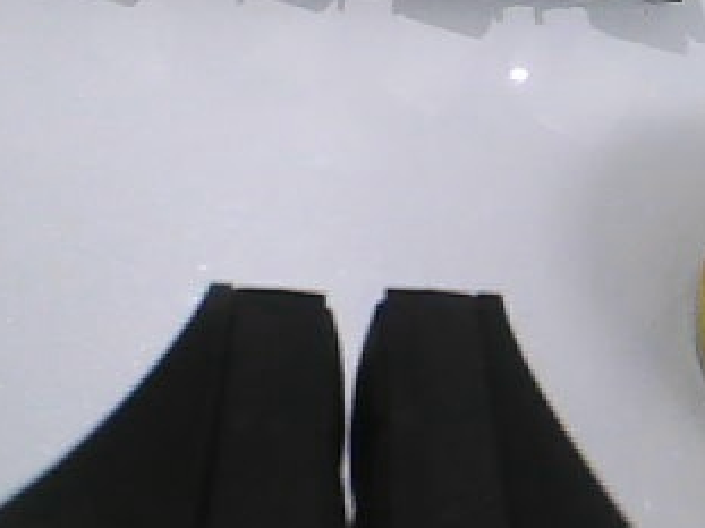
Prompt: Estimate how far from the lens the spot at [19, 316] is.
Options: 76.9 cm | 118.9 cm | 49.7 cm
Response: 49.7 cm

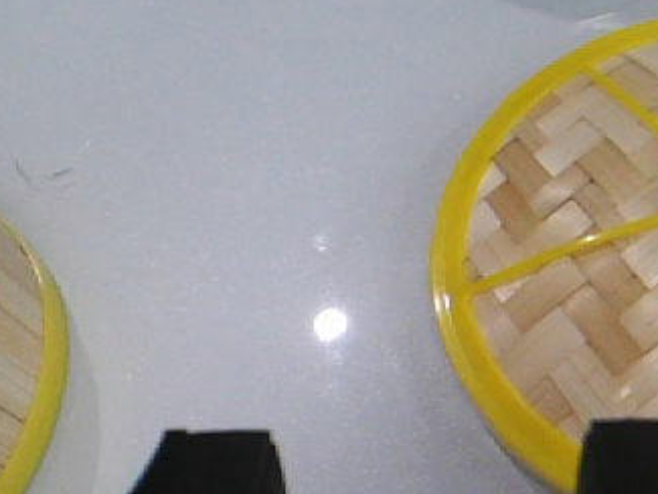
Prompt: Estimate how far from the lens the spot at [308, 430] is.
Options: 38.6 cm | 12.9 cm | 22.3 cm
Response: 38.6 cm

